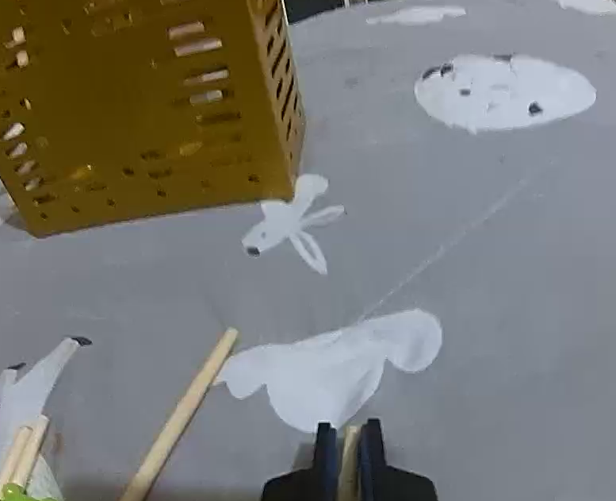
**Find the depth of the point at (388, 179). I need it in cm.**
21.5 cm

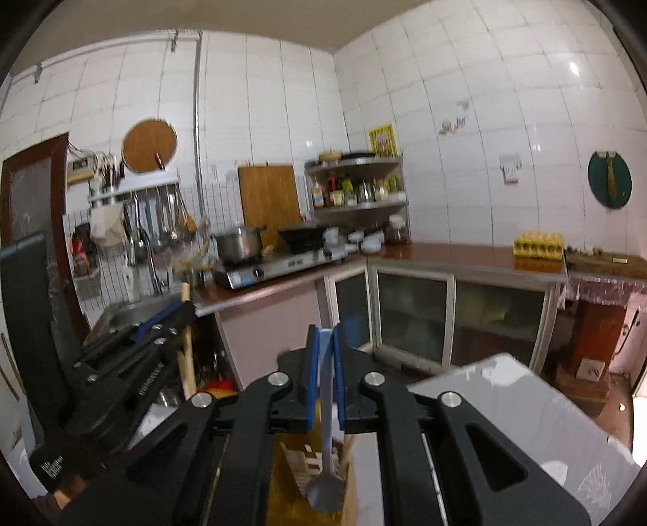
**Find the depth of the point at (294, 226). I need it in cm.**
143.3 cm

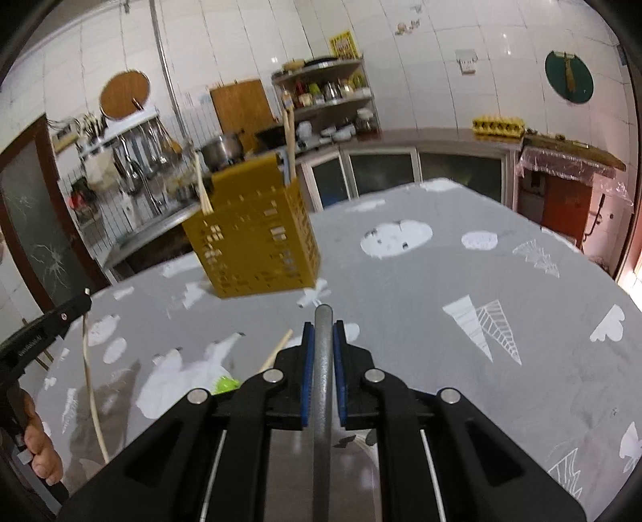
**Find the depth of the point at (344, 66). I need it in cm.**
149.8 cm

